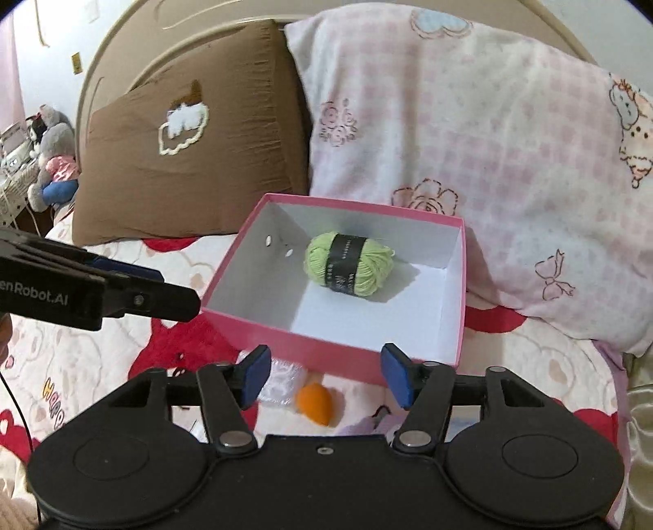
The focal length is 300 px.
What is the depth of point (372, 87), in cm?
31.9
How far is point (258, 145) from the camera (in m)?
0.42
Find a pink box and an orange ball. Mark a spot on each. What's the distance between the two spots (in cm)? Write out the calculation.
Pink box: pixel (261, 297), depth ≈ 45.3 cm
Orange ball: pixel (314, 400), depth ≈ 32.8 cm
Offset across the image ≈ 13.9 cm
Depth offset = 45.3 - 32.8 = 12.5 cm
Total distance = sqrt(offset across the image^2 + depth offset^2) = sqrt(13.9^2 + 12.5^2) = 18.7 cm
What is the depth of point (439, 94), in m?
0.30
